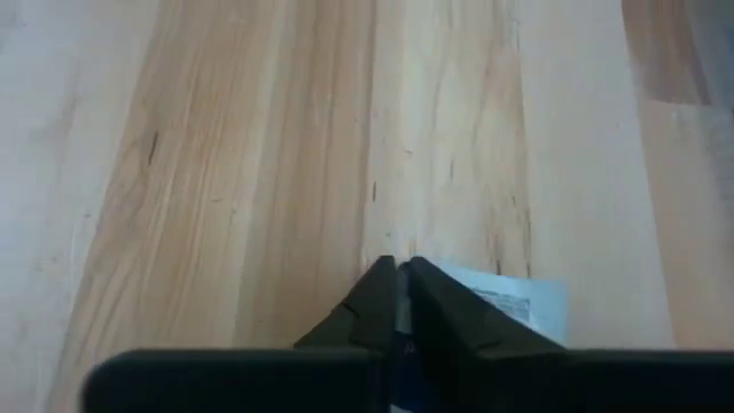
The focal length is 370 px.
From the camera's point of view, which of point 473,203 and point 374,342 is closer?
point 374,342

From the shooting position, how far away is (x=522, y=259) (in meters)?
0.109

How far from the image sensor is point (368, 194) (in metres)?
0.111

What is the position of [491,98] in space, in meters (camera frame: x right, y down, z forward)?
(0.040, -0.036, 0.121)

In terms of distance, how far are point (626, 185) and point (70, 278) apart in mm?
164

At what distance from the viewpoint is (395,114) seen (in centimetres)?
11.7

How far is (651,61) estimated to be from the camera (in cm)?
12.9

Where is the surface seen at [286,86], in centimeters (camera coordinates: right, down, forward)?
(-2.5, -3.8, 11.5)

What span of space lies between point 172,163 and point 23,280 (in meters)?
0.047

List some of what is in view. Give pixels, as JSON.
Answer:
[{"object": "white packet", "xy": [505, 301]}]

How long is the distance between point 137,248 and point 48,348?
31 mm

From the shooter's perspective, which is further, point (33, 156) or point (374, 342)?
point (33, 156)

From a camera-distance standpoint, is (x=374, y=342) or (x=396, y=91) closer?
(x=374, y=342)

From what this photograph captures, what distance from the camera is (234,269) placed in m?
0.103

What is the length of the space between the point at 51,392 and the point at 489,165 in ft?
0.433

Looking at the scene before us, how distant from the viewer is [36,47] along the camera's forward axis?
110 millimetres

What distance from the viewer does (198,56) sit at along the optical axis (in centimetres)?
11.4

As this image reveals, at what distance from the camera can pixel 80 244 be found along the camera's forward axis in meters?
0.099
